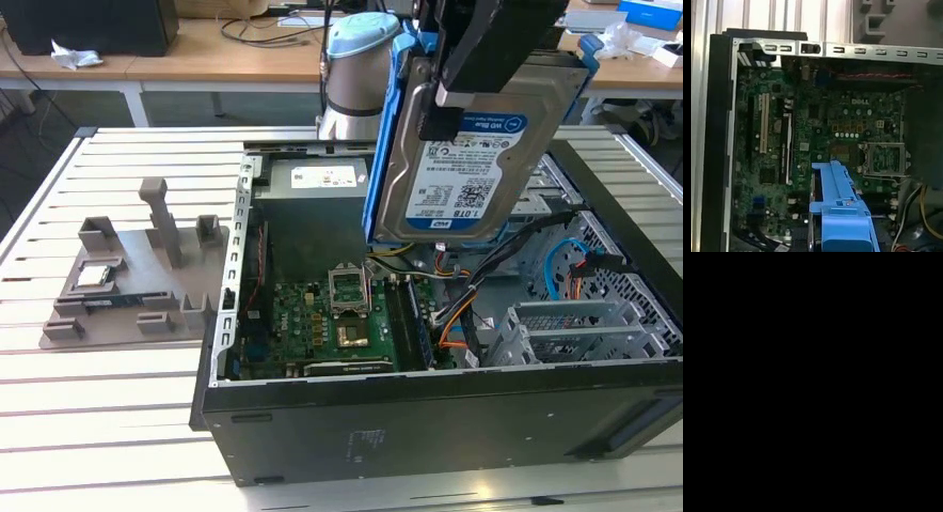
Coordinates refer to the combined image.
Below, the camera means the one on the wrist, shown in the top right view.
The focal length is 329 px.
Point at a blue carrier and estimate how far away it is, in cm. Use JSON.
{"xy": [843, 232], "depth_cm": 12.8}
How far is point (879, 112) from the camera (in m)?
0.494
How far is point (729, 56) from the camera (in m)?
0.326
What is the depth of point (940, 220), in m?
0.506
